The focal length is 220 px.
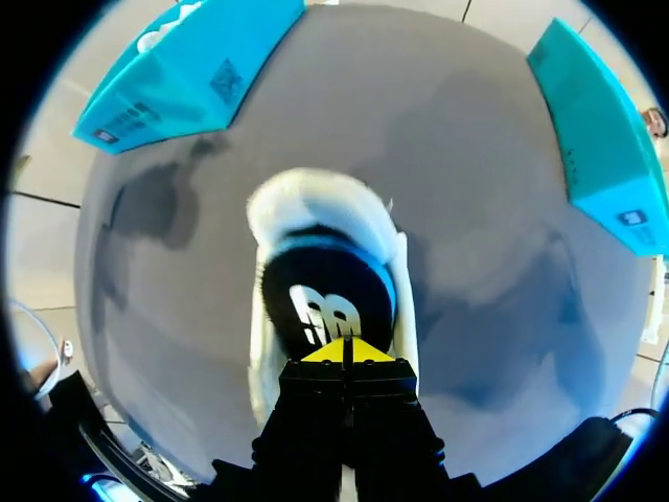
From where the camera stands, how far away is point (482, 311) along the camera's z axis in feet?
0.548

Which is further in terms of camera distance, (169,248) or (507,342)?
(169,248)

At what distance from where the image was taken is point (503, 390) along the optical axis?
162 mm

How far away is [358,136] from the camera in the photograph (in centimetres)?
17.7

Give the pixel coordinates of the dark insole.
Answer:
(319, 298)

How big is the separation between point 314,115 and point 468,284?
0.212 metres

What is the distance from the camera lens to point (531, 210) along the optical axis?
0.165m

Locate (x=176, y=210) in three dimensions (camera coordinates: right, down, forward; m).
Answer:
(-0.195, -0.052, 0.187)

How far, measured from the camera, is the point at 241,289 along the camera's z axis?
179 millimetres

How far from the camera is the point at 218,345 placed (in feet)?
0.589

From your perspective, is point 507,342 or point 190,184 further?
point 190,184

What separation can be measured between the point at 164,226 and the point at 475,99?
0.385 metres

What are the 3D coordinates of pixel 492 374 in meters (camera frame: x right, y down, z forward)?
(0.144, 0.119, 0.164)

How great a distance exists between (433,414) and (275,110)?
0.349 m

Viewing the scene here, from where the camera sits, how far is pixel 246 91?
18.2 centimetres

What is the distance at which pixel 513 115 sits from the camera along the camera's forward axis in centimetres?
16.7

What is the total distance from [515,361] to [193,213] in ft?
1.217
